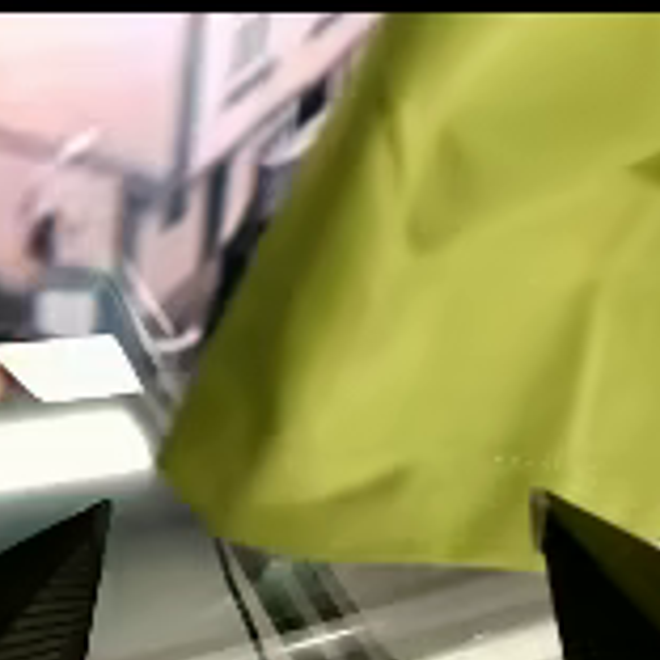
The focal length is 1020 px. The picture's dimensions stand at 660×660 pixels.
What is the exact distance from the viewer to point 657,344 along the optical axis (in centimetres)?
23.1

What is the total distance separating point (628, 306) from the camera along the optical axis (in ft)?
0.72

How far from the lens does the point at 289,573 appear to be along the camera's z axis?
217 millimetres

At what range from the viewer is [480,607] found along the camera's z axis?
255 millimetres

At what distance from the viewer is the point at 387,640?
0.804 ft

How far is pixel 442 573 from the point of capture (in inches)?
9.47

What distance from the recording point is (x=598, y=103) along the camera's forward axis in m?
0.18

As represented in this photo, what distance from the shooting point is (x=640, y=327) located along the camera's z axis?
0.738ft
